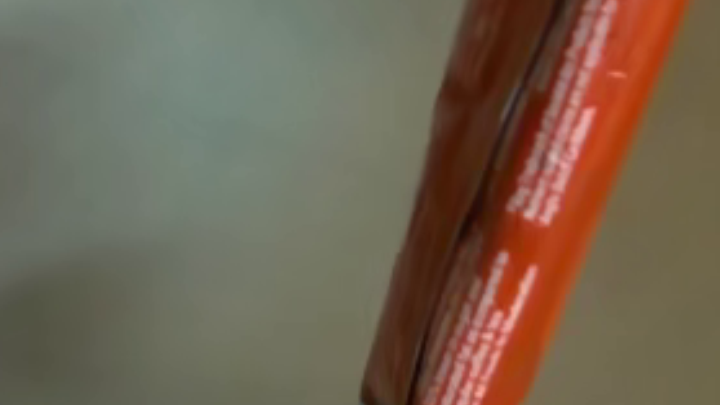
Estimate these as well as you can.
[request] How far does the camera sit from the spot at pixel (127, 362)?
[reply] Approx. 23.1 centimeters.
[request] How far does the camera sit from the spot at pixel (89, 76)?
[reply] Approx. 22.1 centimeters.
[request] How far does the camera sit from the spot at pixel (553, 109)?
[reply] Approx. 7.4 centimeters.
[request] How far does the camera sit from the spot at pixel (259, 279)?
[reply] Approx. 24.1 centimeters.
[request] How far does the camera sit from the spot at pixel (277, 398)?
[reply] Approx. 24.6 centimeters.
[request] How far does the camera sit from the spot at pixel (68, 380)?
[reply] Approx. 22.6 centimeters.
